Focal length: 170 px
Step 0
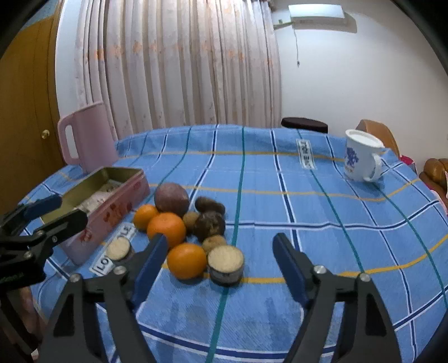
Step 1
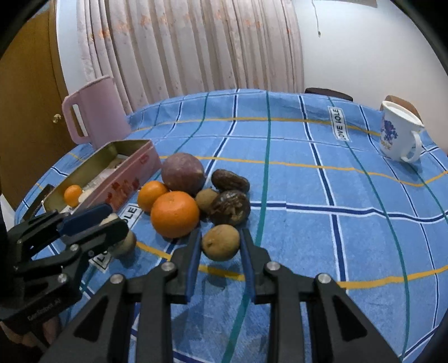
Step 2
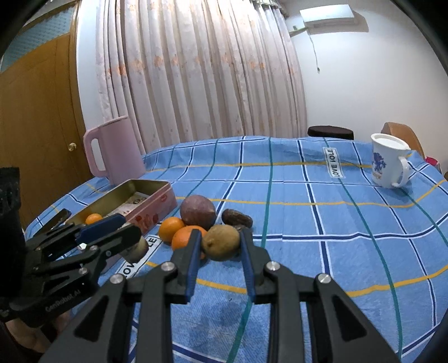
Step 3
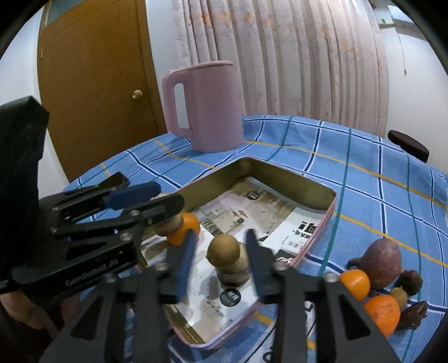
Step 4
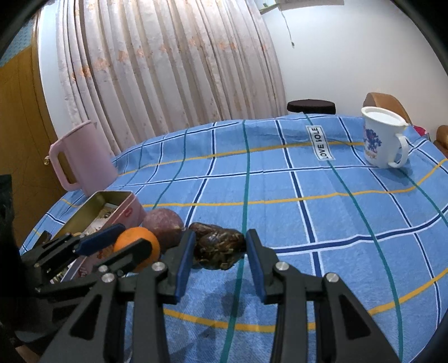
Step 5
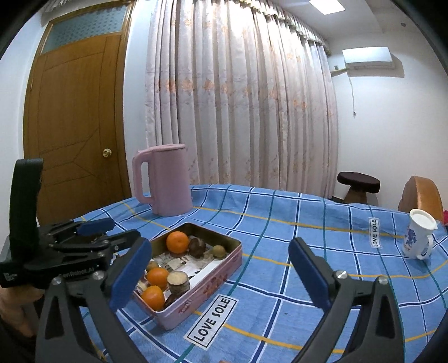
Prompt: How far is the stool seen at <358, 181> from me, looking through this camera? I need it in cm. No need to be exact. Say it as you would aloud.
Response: one hundred forty-seven centimetres

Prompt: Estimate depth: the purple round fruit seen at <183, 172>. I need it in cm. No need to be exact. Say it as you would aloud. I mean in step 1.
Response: eighteen centimetres

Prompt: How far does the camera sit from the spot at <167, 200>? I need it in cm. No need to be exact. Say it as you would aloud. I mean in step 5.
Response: fifty-one centimetres

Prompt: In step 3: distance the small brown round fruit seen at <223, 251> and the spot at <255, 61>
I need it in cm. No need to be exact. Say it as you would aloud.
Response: one hundred nine centimetres

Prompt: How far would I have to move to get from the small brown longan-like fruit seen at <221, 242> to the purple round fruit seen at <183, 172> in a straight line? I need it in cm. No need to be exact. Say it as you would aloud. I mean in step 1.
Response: ten centimetres

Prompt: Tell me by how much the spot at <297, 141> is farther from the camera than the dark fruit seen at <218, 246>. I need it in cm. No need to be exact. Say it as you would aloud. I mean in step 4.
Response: twenty-one centimetres

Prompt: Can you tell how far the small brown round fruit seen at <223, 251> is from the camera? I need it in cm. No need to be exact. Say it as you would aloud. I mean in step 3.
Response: eleven centimetres

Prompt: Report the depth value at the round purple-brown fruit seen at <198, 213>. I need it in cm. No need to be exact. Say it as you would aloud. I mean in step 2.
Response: twenty-two centimetres

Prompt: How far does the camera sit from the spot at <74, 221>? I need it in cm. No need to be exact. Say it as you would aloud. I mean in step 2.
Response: twenty-five centimetres

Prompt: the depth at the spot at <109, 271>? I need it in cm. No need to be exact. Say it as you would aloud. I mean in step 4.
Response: nine centimetres

